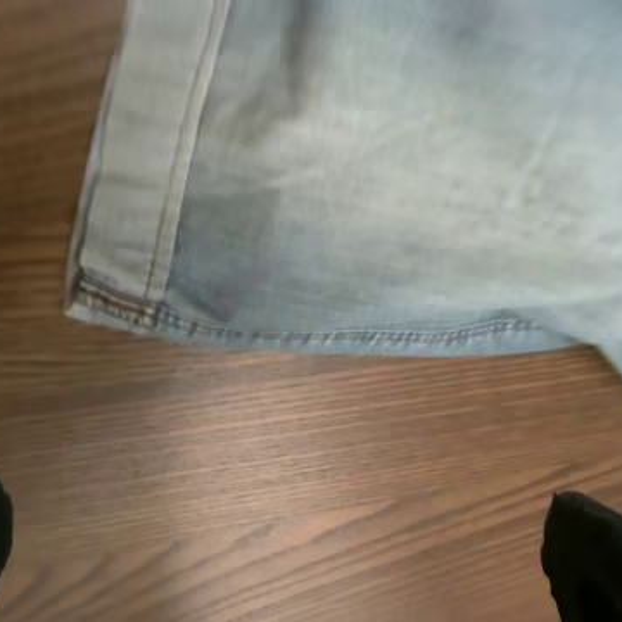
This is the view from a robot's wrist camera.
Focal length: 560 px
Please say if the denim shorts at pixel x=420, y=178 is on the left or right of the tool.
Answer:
Right
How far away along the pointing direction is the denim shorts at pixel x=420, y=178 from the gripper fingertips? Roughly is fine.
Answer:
17 cm
